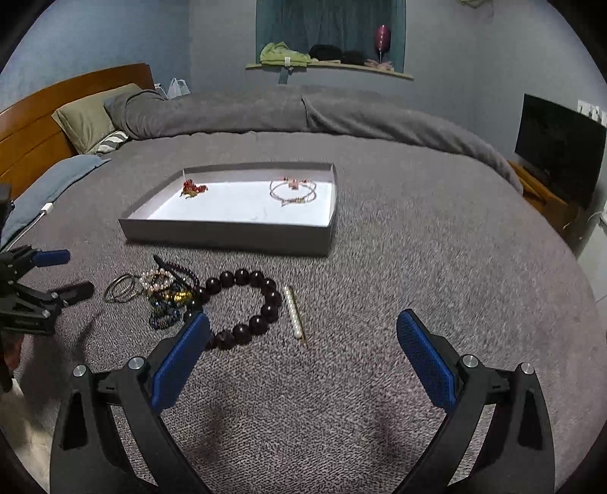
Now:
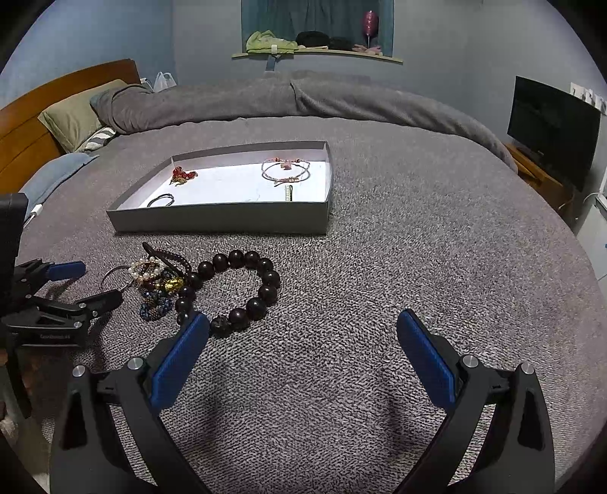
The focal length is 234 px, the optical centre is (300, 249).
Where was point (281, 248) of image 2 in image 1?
[284, 269]
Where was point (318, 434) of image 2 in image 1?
[308, 441]
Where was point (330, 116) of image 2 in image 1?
[339, 133]
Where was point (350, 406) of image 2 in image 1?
[339, 417]
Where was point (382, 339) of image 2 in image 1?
[373, 358]
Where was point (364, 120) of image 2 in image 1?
[372, 139]
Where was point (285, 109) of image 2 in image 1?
[295, 125]
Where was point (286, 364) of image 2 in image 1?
[283, 376]
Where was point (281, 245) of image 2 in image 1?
[284, 266]
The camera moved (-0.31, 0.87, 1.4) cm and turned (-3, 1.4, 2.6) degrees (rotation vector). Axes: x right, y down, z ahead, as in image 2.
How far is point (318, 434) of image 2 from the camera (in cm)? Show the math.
In image 1: (308, 441)
Lens distortion: too large to triangulate
Depth by eye ≈ 10.7 cm
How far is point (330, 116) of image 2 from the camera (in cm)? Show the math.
In image 1: (339, 133)
Lens distortion: too large to triangulate
Depth by eye ≈ 64.1 cm
